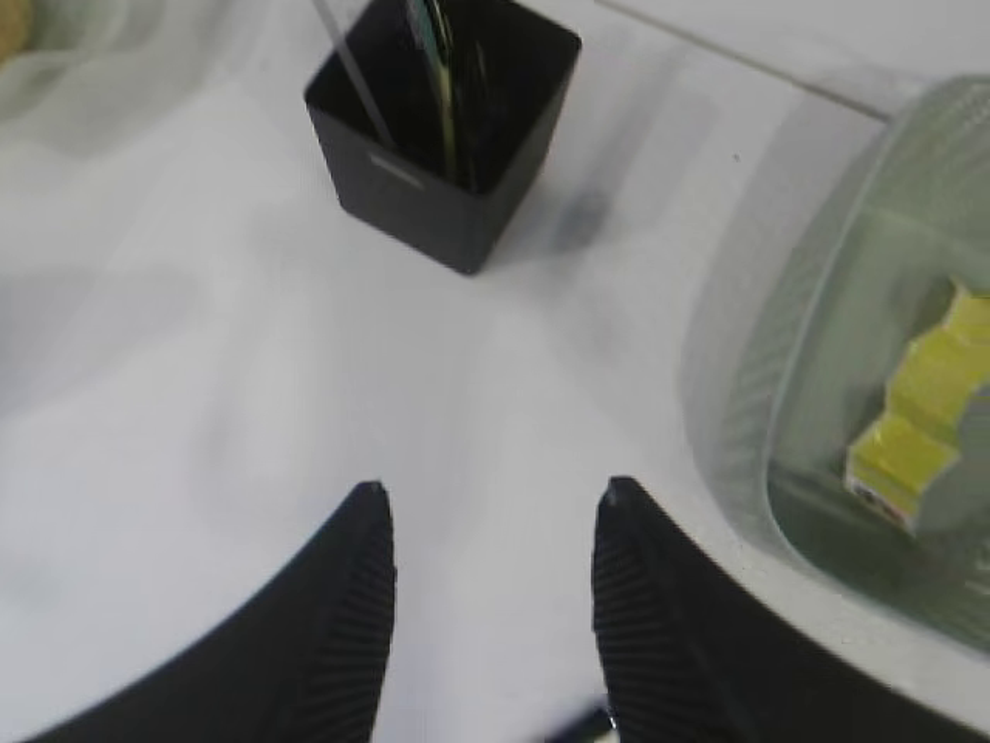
How far do I need to slide sideways to line up with the pen holder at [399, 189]? Measure in centimeters.
left: 3.1
Moving forward 10 cm along where it's aimed, does the hand stay short of the pen holder?
Yes
How far above or below the gripper's pointing line does the pen holder sit in the in-hand camera? Measure in centimeters.
up: 0.7
